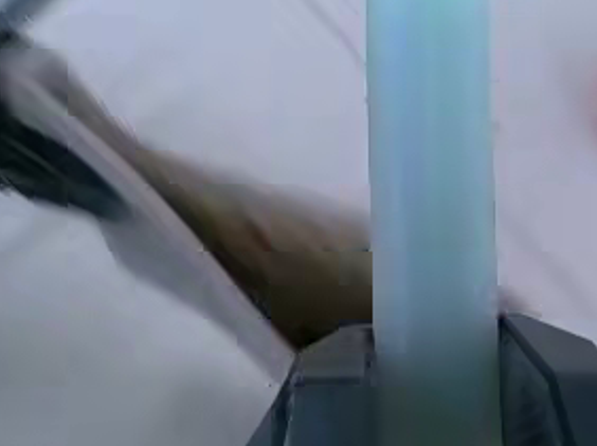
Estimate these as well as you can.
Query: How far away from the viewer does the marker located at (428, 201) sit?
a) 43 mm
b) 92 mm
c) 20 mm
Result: b
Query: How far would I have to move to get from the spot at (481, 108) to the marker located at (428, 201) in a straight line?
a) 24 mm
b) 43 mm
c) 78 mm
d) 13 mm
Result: d
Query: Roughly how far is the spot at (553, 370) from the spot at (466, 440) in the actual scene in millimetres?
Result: 19 mm
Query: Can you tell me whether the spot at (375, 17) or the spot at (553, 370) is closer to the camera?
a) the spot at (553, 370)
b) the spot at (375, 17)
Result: a
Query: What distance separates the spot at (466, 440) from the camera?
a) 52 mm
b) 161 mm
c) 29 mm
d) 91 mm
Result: d
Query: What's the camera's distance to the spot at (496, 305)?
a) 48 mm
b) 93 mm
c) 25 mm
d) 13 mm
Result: b
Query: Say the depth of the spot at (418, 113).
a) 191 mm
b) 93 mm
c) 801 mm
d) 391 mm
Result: b
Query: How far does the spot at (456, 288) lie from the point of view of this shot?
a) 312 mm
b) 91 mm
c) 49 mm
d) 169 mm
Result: b
